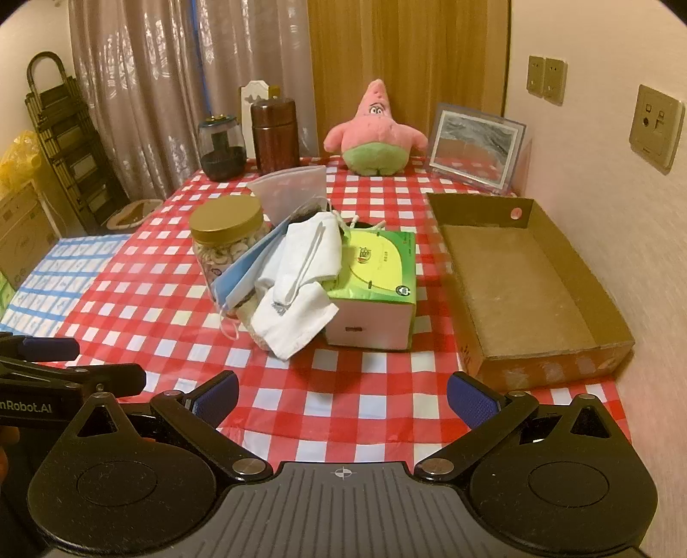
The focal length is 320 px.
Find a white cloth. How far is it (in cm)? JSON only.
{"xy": [287, 328], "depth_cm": 29.4}
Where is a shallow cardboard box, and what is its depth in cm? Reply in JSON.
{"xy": [535, 320], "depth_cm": 37.4}
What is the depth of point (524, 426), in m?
0.07
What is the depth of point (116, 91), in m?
1.36
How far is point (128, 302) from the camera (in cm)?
44.5
